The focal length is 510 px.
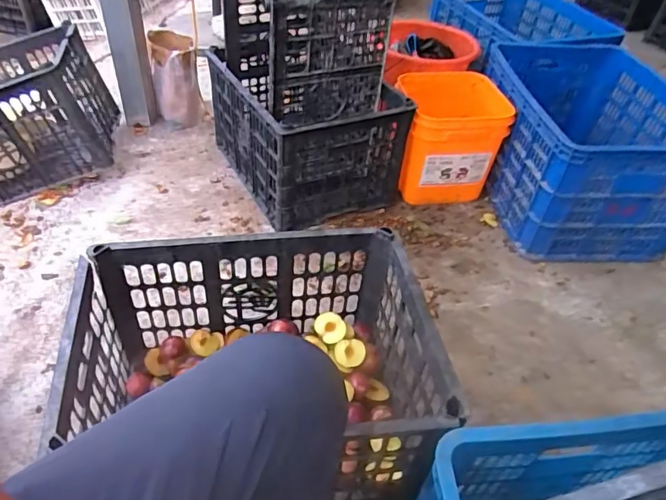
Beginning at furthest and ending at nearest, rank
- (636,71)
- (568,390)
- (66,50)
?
1. (636,71)
2. (66,50)
3. (568,390)

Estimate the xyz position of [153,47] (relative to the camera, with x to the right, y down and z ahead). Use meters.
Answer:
(-0.509, -0.574, 1.399)

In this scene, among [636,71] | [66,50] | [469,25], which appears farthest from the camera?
[469,25]

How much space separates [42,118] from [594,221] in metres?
1.32

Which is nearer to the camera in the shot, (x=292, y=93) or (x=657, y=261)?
(x=292, y=93)

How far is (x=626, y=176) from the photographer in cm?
107.5

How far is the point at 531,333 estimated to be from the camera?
106.6cm

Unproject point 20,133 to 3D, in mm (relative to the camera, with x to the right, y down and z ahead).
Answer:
(-774, -289, 1197)

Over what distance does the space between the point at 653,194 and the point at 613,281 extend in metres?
0.21

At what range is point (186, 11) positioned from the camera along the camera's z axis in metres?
2.12

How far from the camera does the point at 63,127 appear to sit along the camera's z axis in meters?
1.24

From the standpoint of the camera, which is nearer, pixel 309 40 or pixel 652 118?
pixel 309 40

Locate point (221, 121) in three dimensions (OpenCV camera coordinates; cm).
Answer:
(-31.3, -35.9, 139.7)

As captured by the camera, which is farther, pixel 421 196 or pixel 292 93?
pixel 421 196

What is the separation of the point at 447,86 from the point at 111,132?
94.9 cm

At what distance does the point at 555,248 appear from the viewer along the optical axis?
1211mm

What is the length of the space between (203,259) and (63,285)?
445 mm

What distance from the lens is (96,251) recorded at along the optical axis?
73.2 centimetres

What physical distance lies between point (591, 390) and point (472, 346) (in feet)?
0.72

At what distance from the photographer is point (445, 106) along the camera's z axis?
54.06 inches

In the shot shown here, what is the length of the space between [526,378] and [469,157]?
53.4cm

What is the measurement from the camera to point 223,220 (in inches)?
48.30

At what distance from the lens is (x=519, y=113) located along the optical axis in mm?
1206
